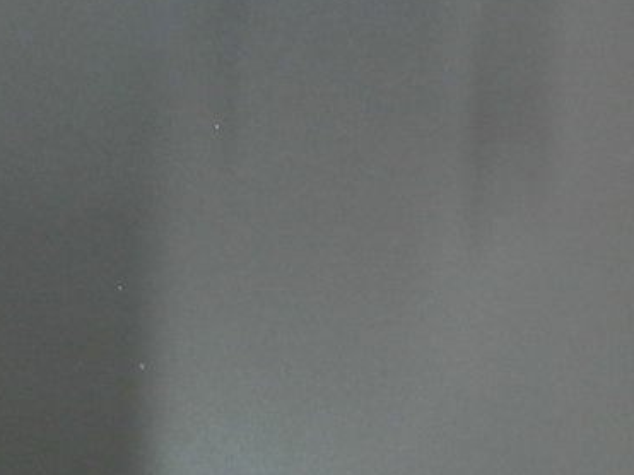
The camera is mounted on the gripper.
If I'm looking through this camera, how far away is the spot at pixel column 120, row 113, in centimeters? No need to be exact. 31
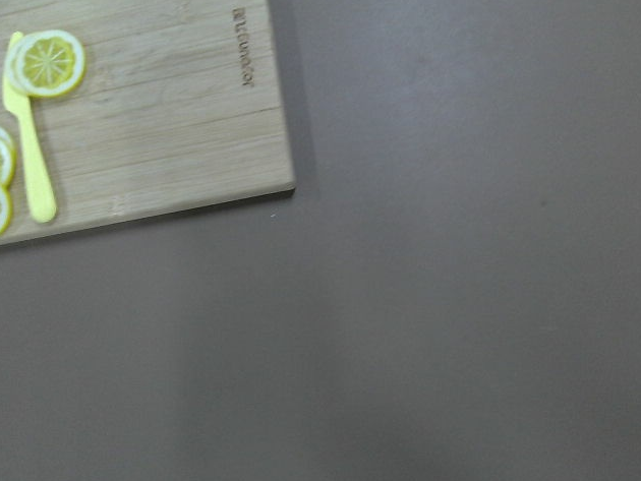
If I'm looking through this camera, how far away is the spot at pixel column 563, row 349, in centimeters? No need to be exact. 35
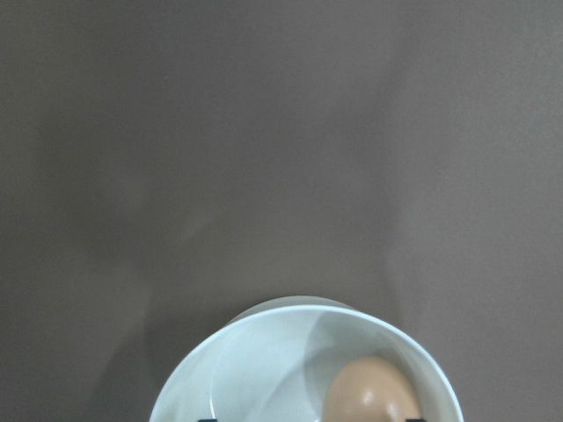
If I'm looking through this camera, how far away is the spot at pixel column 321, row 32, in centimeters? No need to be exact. 18
